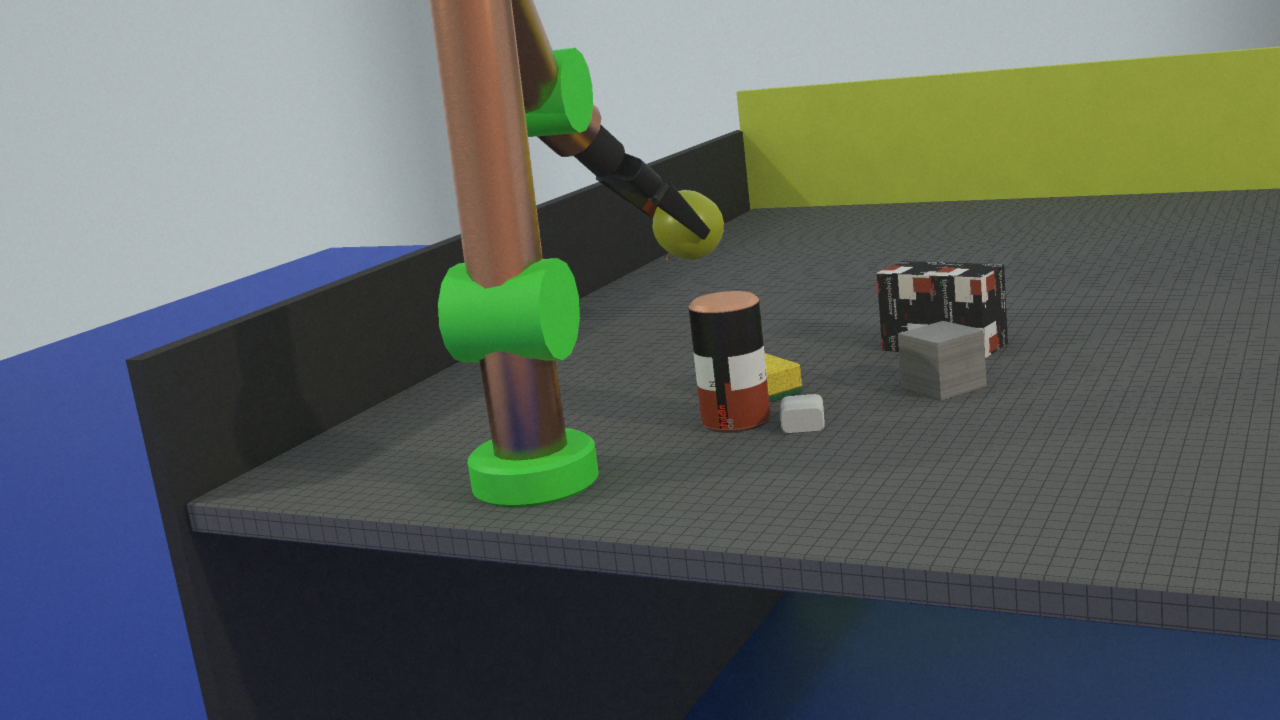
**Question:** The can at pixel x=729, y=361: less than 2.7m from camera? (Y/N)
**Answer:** Y

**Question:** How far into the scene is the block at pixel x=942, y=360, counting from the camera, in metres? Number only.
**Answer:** 1.27

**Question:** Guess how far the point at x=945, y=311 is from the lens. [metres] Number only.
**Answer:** 1.41

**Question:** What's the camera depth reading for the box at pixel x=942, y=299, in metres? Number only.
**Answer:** 1.40

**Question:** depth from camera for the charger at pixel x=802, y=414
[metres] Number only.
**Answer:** 1.23

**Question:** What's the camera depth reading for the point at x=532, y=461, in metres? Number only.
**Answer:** 1.14

